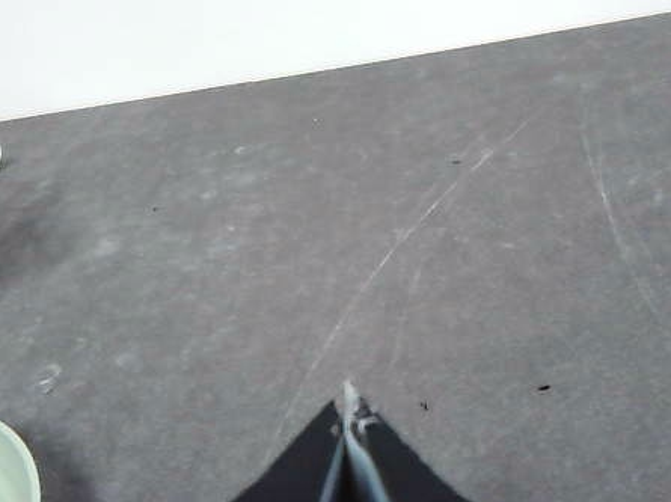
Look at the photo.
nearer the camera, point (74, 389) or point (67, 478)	point (67, 478)
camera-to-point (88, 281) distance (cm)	43
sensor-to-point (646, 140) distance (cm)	48
